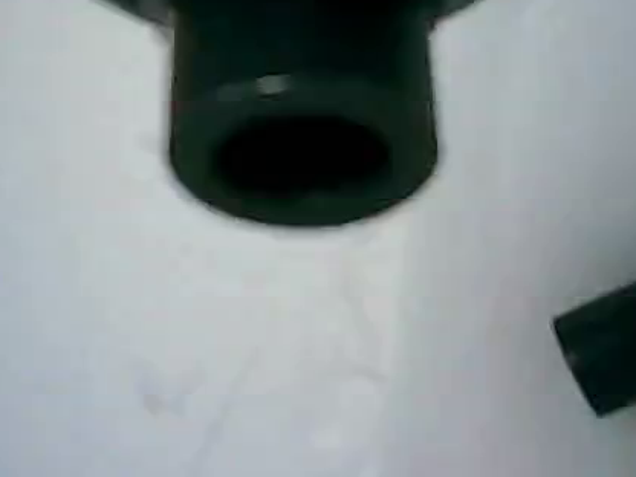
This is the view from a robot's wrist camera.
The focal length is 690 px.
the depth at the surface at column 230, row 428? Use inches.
Looks like 10.2 inches.
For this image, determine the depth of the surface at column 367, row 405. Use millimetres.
Roughly 269 millimetres from the viewpoint.
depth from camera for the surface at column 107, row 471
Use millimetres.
The surface at column 107, row 471 sits about 251 millimetres away.
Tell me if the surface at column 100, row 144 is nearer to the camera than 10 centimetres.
no
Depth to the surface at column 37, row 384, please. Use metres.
Around 0.251 metres.
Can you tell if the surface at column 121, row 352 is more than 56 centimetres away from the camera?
no
